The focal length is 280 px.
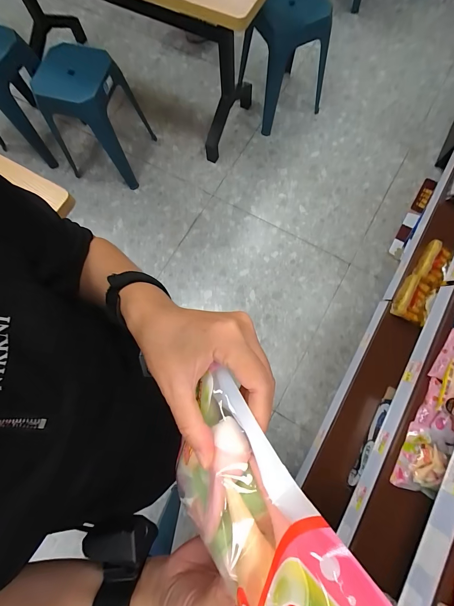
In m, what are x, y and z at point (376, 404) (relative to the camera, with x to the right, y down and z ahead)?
(0.577, 0.391, 1.086)

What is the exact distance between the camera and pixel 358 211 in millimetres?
1467

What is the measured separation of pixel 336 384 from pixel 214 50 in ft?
6.263

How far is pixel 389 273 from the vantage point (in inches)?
53.23

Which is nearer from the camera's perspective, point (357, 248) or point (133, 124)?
point (357, 248)

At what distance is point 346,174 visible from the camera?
153.8 centimetres

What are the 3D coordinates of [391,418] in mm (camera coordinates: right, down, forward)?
(477, 332, 815)

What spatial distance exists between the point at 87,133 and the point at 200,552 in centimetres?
192.4

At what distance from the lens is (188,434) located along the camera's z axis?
177mm

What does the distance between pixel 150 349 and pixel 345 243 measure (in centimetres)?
142.8

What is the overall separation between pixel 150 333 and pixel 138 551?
0.679 feet

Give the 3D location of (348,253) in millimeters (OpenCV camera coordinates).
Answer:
(610, -249, 1411)

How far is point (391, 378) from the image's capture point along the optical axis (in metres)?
1.097

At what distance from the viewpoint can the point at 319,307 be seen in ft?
4.311

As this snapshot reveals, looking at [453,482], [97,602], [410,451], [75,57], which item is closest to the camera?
[97,602]

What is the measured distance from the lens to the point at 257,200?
4.896 ft

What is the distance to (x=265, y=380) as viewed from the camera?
0.172 metres

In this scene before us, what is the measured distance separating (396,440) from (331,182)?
1.221 m

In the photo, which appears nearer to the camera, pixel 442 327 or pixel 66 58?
pixel 442 327

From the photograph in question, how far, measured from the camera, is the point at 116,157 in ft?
4.297

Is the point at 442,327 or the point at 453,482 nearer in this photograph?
the point at 453,482

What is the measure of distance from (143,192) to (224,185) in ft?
1.418

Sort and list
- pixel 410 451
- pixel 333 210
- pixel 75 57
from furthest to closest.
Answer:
pixel 333 210
pixel 75 57
pixel 410 451
